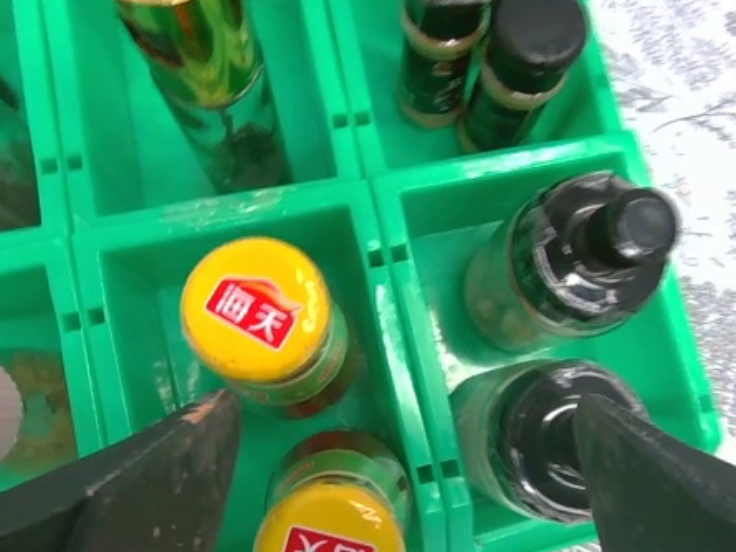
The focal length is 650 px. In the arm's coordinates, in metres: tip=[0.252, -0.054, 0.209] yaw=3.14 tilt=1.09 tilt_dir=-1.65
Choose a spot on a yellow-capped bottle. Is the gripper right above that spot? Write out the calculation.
Yellow-capped bottle: pixel (331, 549)
Going straight down, the gripper lands at: (372, 433)
Error right in the image ≈ -0.016 m
Error up in the image ≈ -0.030 m
Image right, in the arm's axes = (cos(yaw), sin(yaw)) = (cos(3.14), sin(3.14)) = (-1.000, 0.002)
Image up, in the arm's axes = (-sin(yaw), cos(yaw)) = (-0.002, -1.000)
Move = error right × image right + error up × image up = -0.016 × (-1.000, 0.002) + (-0.030) × (-0.002, -1.000) = (0.016, 0.030) m
Goal = tip + move = (0.252, -0.054) + (0.016, 0.030) = (0.268, -0.024) m
Distance to move = √(0.016² + 0.030²) = 0.034 m
Lined up (within 0.02 m)? 0.034 ≥ 0.02, so no
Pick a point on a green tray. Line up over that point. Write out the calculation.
Green tray: pixel (389, 210)
Going straight down, the gripper lands at: (372, 433)
Error right in the image ≈ 0.006 m
Error up in the image ≈ 0.090 m
Image right, in the arm's axes = (cos(yaw), sin(yaw)) = (cos(3.14), sin(3.14)) = (-1.000, 0.002)
Image up, in the arm's axes = (-sin(yaw), cos(yaw)) = (-0.002, -1.000)
Move = error right × image right + error up × image up = 0.006 × (-1.000, 0.002) + 0.090 × (-0.002, -1.000) = (-0.006, -0.090) m
Goal = tip + move = (0.252, -0.054) + (-0.006, -0.090) = (0.246, -0.144) m
Distance to move = √((-0.006)² + (-0.090)²) = 0.090 m
Lined up already (within 0.02 m)? 0.090 ≥ 0.02, so no
